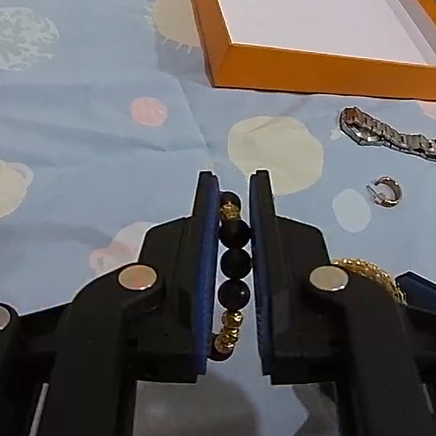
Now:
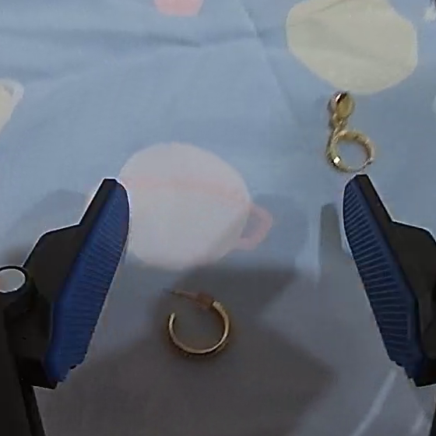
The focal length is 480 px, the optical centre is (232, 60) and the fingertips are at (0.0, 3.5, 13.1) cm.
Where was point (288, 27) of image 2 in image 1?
[229, 141]
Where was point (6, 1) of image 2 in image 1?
[12, 97]
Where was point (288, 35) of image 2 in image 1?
[229, 147]
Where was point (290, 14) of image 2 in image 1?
[231, 131]
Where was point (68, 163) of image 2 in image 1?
[72, 236]
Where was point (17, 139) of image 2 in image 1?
[31, 213]
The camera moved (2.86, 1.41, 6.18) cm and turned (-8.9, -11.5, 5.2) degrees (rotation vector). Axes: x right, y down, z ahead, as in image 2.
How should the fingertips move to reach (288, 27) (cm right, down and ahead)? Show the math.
Same point in image 1: (229, 141)
Lens distortion: small
With the camera's turn undone = (229, 141) rotated by (8.9, 11.5, -5.2) degrees = (330, 62)
Parallax in x = 330 - 288 = 42 px
Pixels from centre = 330 - 232 = 98 px
Depth = (focal length * move right - pixels from centre * move ahead) / parallax = (480 * 2.86 - 98 * 6.18) / 42 = (1372.8 - 605.64) / 42 = 767.16 / 42 = 18.3 cm
Right of the camera = (x - centre x) * depth / focal length = (288 - 232) * 18.3 / 480 = 2.1 cm
Down from the camera = (y - centre y) * depth / focal length = (27 - 60) * 18.3 / 480 = -1.3 cm
Offset = (right, down, depth) - fingertips = (2.1, -1.3, 18.3) - (0.0, 3.5, 13.1) = (2.1, -4.8, 5.2) cm
Between the fingers? no
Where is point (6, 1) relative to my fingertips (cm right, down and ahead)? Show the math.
Same point in image 1: (12, 97)
Lens distortion: large, but it has little effect on this depth
With the camera's turn undone = (12, 97) rotated by (8.9, 11.5, -5.2) degrees = (121, 36)
Parallax in x = 121 - 6 = 115 px
Pixels from centre = 121 - 232 = -111 px
Depth = (focal length * move right - pixels from centre * move ahead) / parallax = (480 * 2.86 - (-111) * 6.18) / 115 = (1372.8 - (-685.98)) / 115 = 2058.78 / 115 = 17.9 cm
Right of the camera: about -9.2 cm
Down from the camera: about -2.4 cm
Offset = (right, down, depth) - fingertips = (-9.2, -2.4, 17.9) - (0.0, 3.5, 13.1) = (-9.2, -5.9, 4.8) cm
Between the fingers? no
